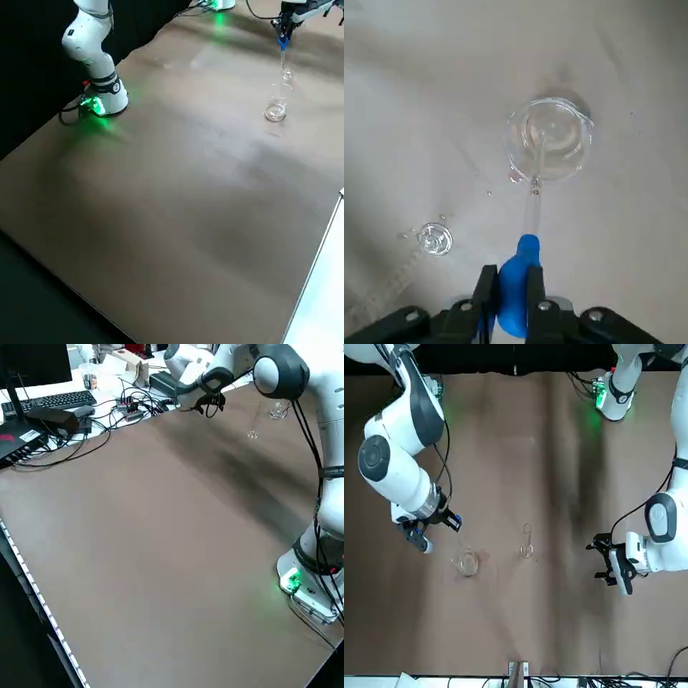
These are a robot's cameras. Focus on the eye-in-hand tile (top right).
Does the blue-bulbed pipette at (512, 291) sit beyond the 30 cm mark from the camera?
No.

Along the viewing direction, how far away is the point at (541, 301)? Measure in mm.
109 mm.

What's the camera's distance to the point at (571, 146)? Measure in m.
0.428 m.

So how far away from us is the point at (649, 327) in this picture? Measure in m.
0.482 m.

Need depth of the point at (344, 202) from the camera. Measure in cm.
52.5 cm.

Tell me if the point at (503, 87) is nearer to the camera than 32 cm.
No.

